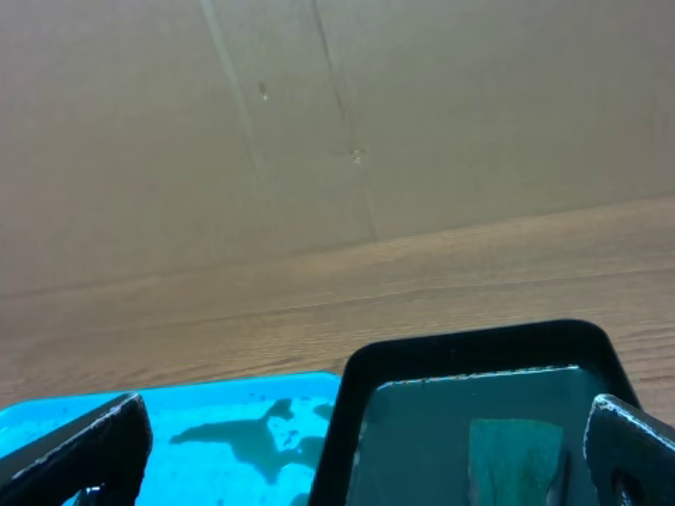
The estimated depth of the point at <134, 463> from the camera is 0.092 m.
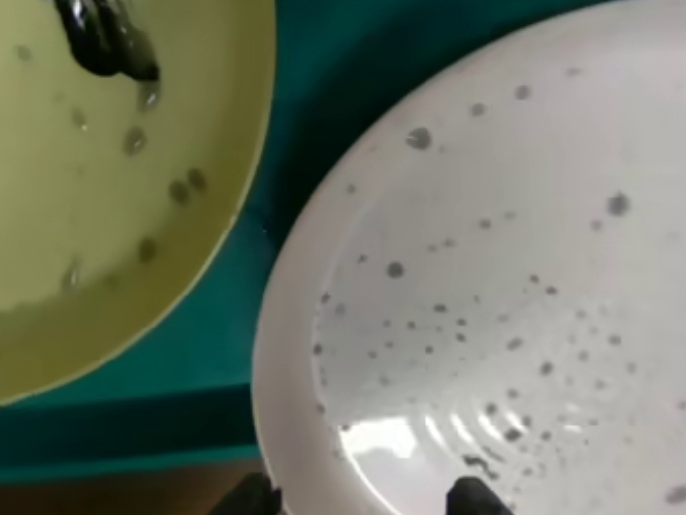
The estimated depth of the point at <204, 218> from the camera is 0.151 m.
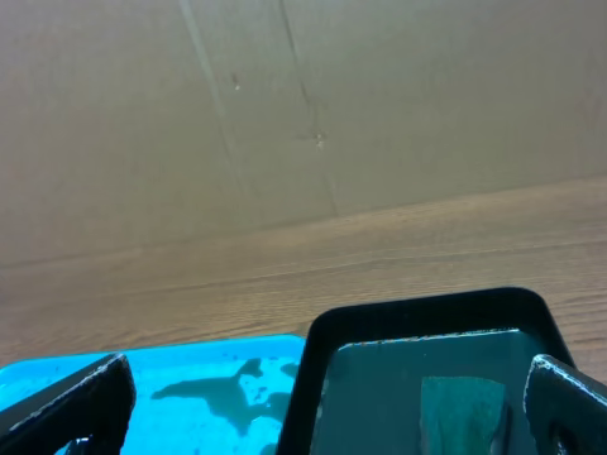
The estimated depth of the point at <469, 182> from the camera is 0.592 m.
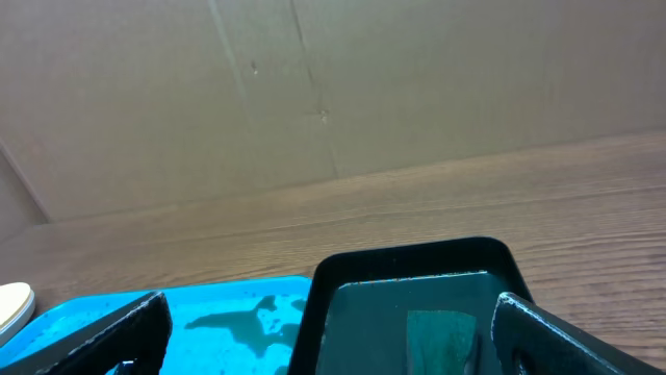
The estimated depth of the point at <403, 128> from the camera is 0.603 m.
